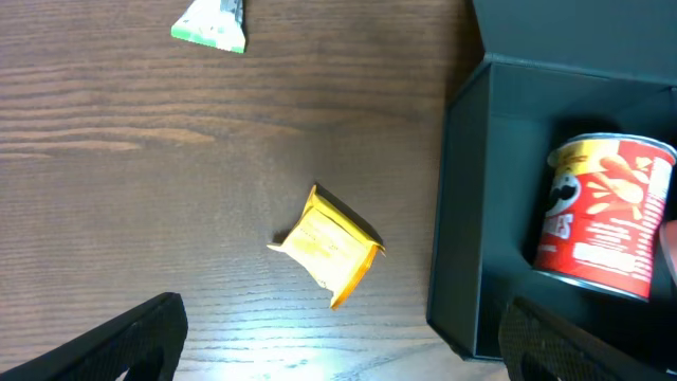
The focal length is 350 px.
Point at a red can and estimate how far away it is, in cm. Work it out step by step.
Location: (611, 165)
Edge pixels: (586, 287), (617, 134)
Size in the image = √((617 - 586)² + (287 - 134)²) = 156 px
True size ≈ 10.5 cm
Distance from the camera = focal length × true size / size in the image = 350 × 10.5 / 156 = 23.6 cm
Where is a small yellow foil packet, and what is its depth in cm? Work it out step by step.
Location: (328, 243)
Edge pixels: (296, 223), (360, 279)
Size in the image = √((360 - 296)² + (279 - 223)²) = 85 px
True size ≈ 6.2 cm
Distance from the camera = focal length × true size / size in the image = 350 × 6.2 / 85 = 25.5 cm
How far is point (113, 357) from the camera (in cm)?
6.8
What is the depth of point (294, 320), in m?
0.271
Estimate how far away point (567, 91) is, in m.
0.239
